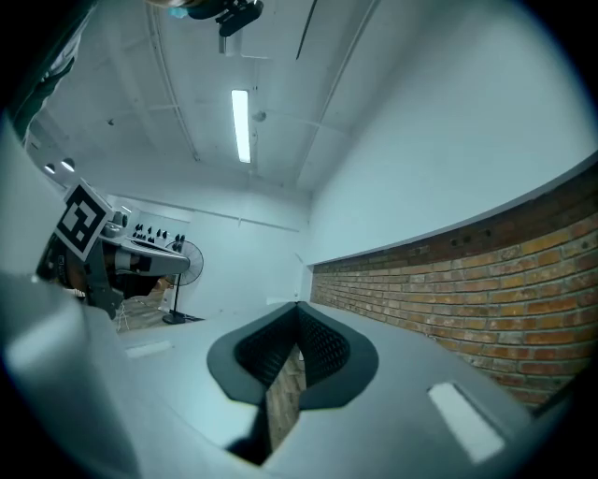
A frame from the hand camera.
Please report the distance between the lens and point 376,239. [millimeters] 1002
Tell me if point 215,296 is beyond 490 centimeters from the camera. No.
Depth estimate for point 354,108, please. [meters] 1.350
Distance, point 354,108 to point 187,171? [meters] 3.648
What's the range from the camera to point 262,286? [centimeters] 248.2
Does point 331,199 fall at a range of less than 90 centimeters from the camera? No.
